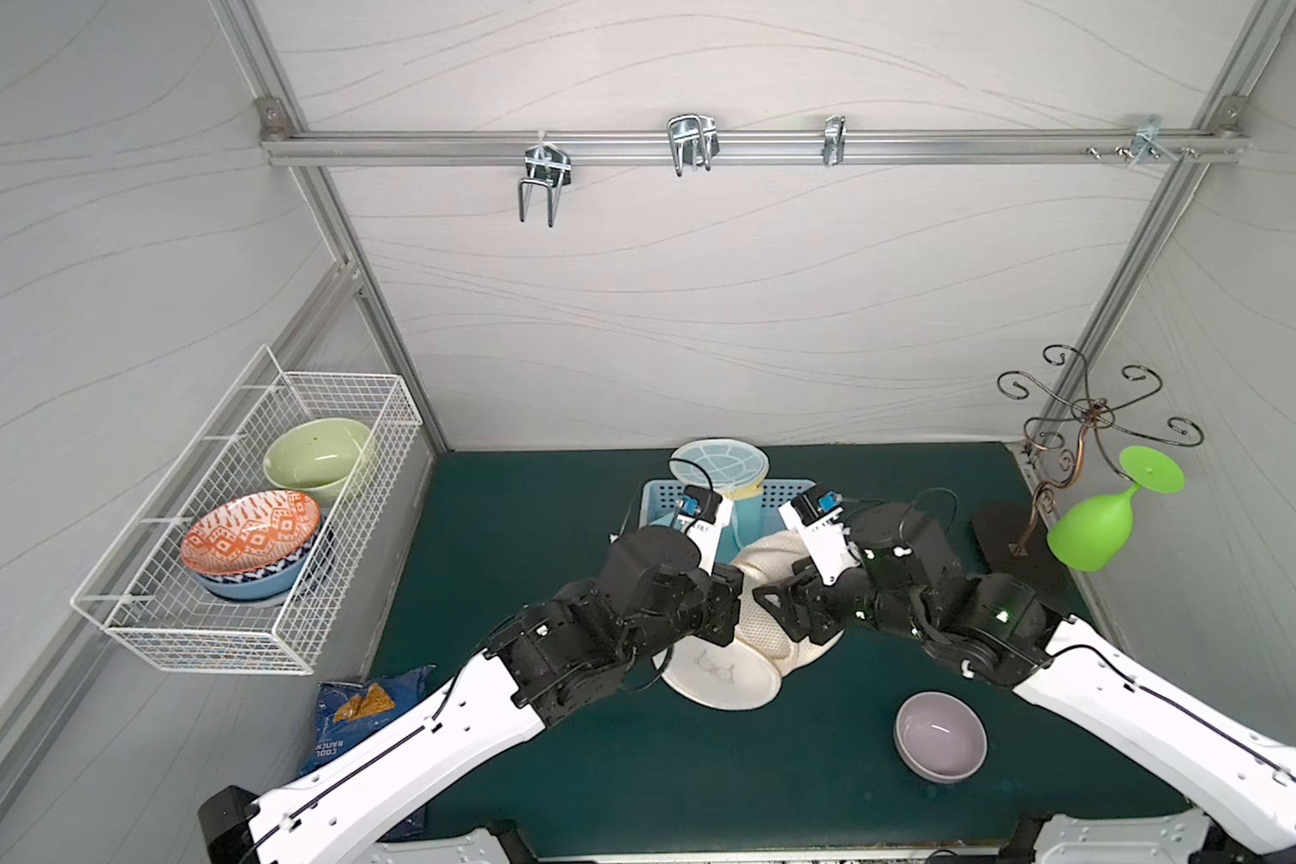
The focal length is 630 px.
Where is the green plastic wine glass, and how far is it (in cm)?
(1093, 531), 81.5 cm
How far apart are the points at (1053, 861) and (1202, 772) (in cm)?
27.0
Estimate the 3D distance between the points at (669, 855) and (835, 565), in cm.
45.3
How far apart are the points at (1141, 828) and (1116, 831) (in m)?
0.033
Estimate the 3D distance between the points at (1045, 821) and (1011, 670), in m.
0.319
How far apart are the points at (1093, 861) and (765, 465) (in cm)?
69.5
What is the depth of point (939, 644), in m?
0.504
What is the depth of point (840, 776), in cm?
84.3
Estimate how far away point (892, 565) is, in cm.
50.8
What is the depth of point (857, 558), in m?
0.523
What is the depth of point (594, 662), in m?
0.467
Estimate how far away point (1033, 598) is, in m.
0.497
